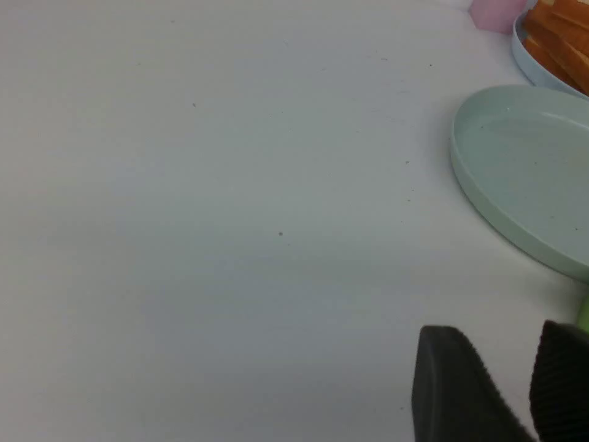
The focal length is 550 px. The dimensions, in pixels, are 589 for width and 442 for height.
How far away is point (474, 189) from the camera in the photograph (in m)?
0.335

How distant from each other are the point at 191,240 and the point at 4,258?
0.087 meters

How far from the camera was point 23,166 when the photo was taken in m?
0.298

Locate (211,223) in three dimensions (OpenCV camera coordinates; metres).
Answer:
(-0.045, 0.002, 0.301)

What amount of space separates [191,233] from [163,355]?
0.245ft

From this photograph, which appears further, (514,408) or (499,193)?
(499,193)

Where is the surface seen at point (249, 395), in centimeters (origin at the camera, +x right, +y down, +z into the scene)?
(-1.9, 7.4, 23.4)

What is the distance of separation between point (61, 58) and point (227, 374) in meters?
0.251

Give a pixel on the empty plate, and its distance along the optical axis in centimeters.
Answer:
(559, 185), 38.7 centimeters

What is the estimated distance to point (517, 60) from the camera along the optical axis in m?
0.488

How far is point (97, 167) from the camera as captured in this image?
31.0 centimetres

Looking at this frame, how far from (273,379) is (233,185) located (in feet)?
0.415

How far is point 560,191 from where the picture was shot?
15.05 inches

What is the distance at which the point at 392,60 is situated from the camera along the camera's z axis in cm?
47.5

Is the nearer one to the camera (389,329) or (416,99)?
(389,329)

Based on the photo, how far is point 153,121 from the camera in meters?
0.348

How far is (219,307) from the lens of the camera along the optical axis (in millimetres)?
263
